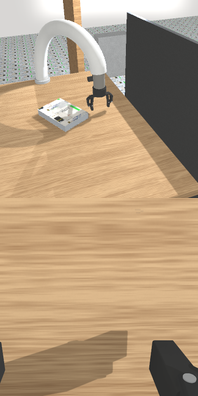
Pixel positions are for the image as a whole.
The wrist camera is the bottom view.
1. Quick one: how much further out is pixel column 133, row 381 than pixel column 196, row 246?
2.7 centimetres
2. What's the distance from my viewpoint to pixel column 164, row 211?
12.4 centimetres
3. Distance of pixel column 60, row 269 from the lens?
12.9 centimetres
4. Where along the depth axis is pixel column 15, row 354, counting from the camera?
14.4 centimetres
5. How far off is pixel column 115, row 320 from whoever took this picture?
14.2 centimetres
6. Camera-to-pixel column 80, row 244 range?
12.6 centimetres
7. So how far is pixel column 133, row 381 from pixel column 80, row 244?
8.7 centimetres
